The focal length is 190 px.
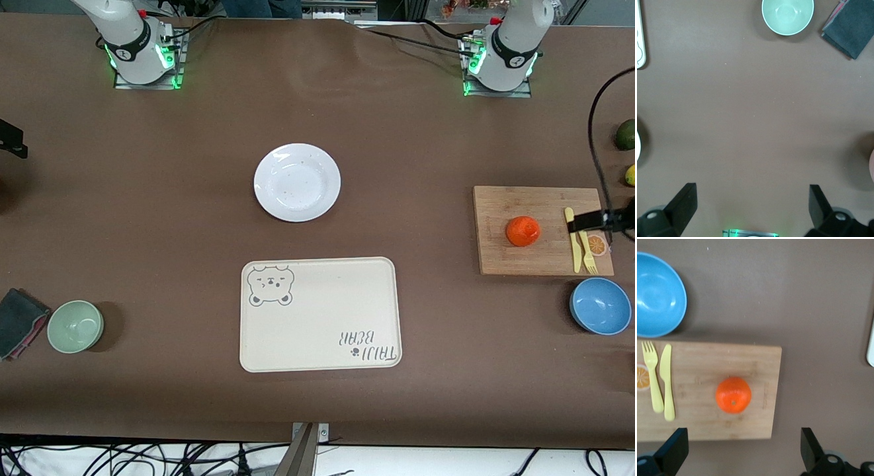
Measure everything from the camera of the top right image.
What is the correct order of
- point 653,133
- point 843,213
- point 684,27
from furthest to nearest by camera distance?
point 653,133 → point 684,27 → point 843,213

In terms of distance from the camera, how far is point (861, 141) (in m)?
0.54

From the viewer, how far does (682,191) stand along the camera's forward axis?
135mm

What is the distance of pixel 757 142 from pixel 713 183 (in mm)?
201

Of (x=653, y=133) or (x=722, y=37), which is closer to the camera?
(x=722, y=37)

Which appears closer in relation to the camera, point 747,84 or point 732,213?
point 747,84

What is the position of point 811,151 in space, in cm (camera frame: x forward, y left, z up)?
(56.1, -16.8, -9.8)

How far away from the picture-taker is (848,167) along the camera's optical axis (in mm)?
563

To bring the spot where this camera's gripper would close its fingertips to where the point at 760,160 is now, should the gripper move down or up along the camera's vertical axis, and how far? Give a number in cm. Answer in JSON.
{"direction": "down", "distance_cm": 6.7}

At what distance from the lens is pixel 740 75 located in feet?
1.73

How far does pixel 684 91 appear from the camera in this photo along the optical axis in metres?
0.55

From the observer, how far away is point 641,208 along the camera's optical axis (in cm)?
66.5

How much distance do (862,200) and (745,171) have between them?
38.5cm

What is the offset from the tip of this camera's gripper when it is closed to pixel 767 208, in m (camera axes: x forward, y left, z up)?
(0.459, -0.039, -0.234)

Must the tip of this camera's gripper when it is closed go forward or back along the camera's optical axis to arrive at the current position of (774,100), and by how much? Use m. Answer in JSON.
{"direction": "forward", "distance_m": 0.371}

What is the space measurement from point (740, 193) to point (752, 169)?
9.4 cm

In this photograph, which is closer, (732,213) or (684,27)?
(684,27)

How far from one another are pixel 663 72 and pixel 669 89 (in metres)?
0.05

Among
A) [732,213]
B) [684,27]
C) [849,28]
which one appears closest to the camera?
[849,28]

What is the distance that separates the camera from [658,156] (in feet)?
2.00

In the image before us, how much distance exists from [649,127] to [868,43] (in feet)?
2.16

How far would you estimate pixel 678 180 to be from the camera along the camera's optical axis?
62.6cm

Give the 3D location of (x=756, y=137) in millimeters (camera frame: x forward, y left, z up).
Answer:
(566, -4, -56)

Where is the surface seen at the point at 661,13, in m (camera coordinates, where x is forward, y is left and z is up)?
(0.507, 0.243, 0.271)

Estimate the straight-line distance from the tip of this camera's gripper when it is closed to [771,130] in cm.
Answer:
39.6

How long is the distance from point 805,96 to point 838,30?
18.3 cm

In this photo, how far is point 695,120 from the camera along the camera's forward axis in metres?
0.57
